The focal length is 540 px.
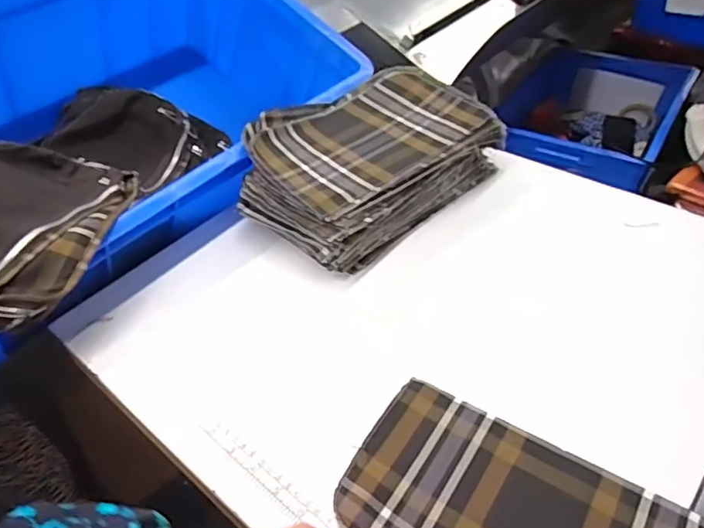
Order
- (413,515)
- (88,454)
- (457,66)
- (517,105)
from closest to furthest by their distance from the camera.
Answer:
1. (413,515)
2. (88,454)
3. (457,66)
4. (517,105)

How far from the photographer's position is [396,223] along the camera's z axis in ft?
1.893

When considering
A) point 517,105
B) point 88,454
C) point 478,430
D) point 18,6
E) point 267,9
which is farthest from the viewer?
point 517,105

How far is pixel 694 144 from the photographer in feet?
3.580

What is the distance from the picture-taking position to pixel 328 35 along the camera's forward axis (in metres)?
0.723

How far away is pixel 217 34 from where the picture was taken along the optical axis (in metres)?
0.848

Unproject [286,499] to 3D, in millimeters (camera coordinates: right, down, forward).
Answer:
(-48, 172, 380)

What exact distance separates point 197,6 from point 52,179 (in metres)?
0.430

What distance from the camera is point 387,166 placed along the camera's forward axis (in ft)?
1.864

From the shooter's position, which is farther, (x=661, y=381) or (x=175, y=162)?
(x=175, y=162)

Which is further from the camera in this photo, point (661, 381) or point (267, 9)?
point (267, 9)

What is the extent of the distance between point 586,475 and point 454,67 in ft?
2.755

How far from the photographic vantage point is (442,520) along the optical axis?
368 mm

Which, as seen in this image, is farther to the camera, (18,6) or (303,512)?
(18,6)

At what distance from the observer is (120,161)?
0.675 meters

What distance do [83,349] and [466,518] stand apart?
362mm

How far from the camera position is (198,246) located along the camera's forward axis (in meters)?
0.598

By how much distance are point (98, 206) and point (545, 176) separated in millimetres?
505

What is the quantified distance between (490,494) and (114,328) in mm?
365

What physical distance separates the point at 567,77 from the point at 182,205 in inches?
47.52

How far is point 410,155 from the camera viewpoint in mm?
582

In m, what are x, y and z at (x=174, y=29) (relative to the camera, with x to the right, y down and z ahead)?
(-0.284, -0.371, 0.860)

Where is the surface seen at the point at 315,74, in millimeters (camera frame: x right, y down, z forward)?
(-54, -267, 779)
